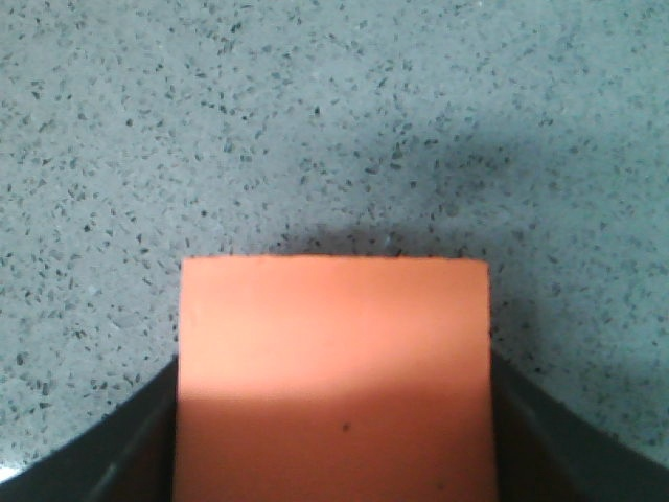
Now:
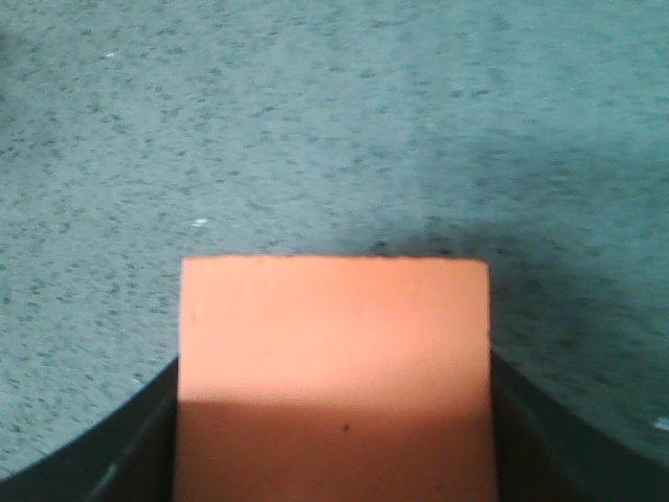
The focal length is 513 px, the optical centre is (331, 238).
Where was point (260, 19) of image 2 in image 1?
out of view
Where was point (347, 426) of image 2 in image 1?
moved
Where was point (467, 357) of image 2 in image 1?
moved
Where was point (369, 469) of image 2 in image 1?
moved
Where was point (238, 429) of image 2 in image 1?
on the gripper
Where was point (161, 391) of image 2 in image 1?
on the gripper
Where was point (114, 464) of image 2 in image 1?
on the gripper
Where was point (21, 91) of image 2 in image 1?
out of view
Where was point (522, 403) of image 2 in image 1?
on the gripper
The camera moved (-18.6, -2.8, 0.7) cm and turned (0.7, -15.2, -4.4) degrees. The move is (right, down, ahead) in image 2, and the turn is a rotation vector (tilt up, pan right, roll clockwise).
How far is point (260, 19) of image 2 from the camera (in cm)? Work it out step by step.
Same point in image 1: out of view, so can't triangulate
Depth ≈ 23.1 cm
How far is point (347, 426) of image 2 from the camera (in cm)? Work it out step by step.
Same point in image 1: it moved, so can't triangulate
Depth ≈ 8.5 cm
